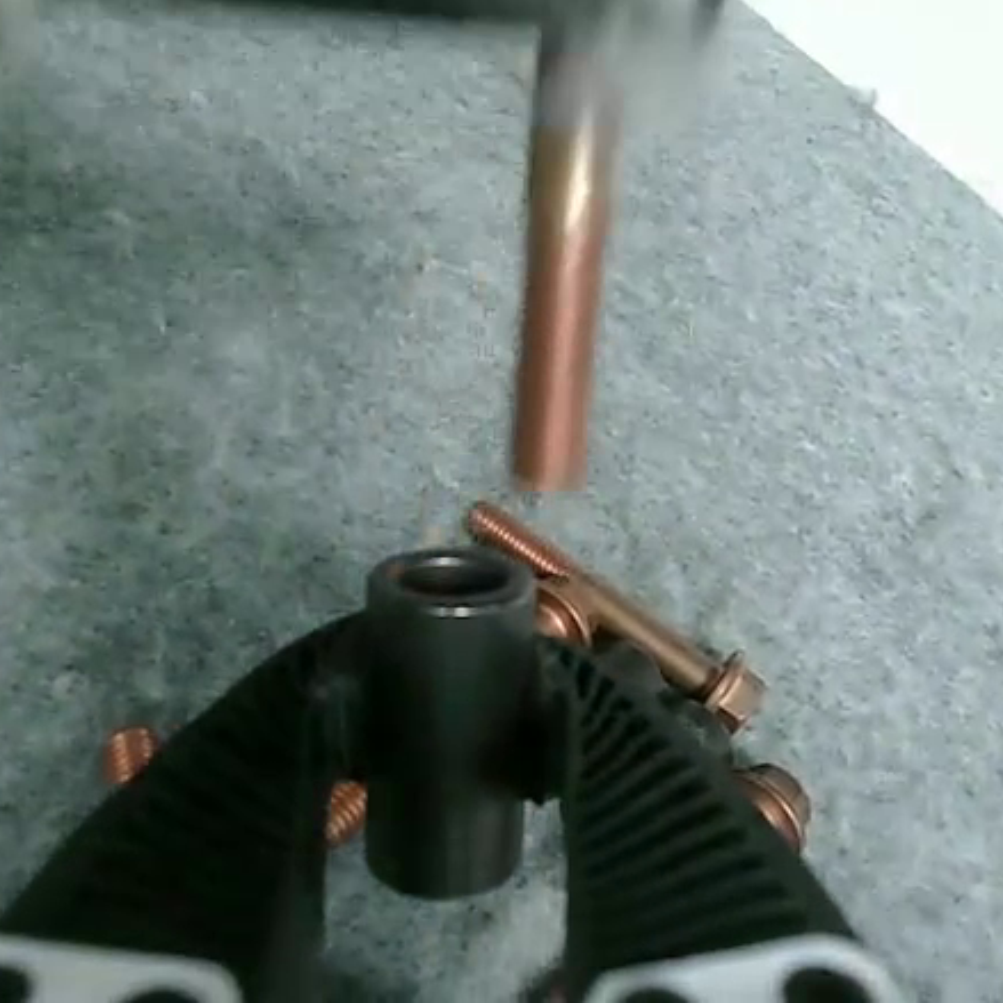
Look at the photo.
please estimate depth for the copper bolt at (576, 124)
(Unit: cm) Reply in plain English.
Depth: 10.3 cm.
How long is the copper bolt at (576, 124) in actual size? (Unit: cm) Reply in plain English.
Roughly 4.4 cm.
